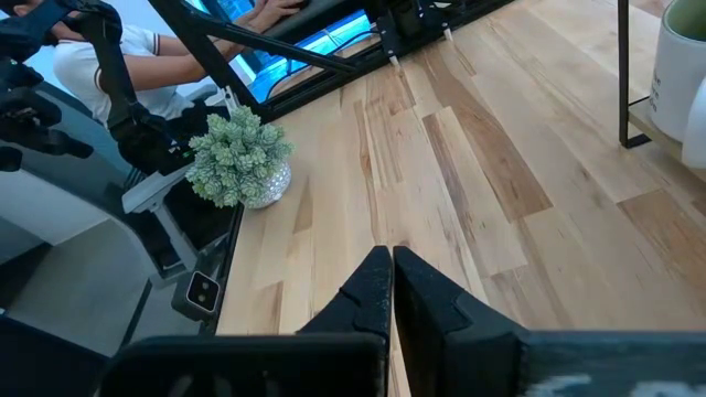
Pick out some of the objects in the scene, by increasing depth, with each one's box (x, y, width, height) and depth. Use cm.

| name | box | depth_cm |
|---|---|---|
| small wooden shelf | [629, 98, 77, 83] | 30.7 |
| black metal frame | [618, 0, 33, 149] | 34.0 |
| green potted plant | [186, 106, 107, 102] | 46.0 |
| black metal frame | [150, 0, 363, 122] | 62.8 |

